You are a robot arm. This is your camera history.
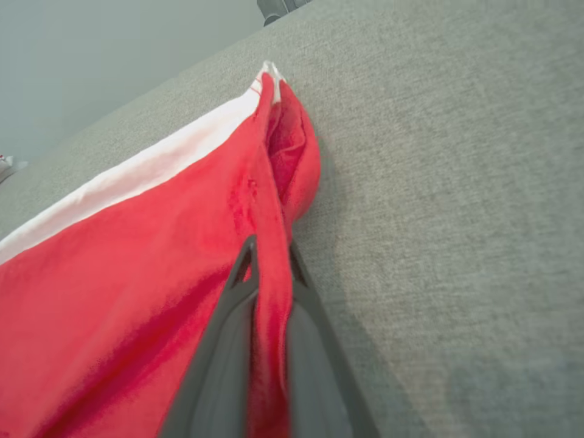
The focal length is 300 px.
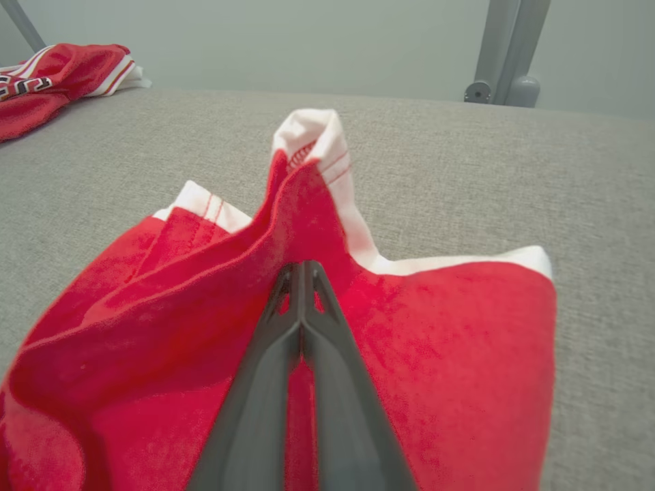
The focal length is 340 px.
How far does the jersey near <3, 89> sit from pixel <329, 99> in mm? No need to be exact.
Straight line: 334 mm.

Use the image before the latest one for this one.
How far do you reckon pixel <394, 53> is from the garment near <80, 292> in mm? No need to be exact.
194 mm

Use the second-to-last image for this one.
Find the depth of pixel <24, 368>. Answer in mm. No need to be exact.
The camera is 121 mm from pixel <24, 368>.

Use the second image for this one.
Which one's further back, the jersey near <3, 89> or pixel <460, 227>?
Probably the jersey near <3, 89>.

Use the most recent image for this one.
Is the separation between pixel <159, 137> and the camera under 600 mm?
yes

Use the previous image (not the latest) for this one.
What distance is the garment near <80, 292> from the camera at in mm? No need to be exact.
Approximately 134 mm.

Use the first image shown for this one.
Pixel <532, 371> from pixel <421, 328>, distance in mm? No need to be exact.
I'd say 27 mm.

